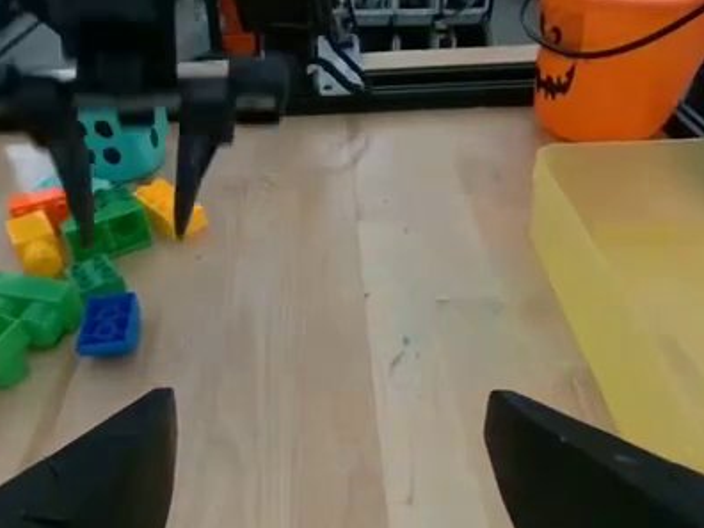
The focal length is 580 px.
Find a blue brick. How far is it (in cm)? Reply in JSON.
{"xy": [111, 320], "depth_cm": 36.1}
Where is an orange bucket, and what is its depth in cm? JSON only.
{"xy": [624, 43], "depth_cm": 43.6}
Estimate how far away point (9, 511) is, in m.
0.062
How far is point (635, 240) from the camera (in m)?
0.412
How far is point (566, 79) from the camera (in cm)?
48.4
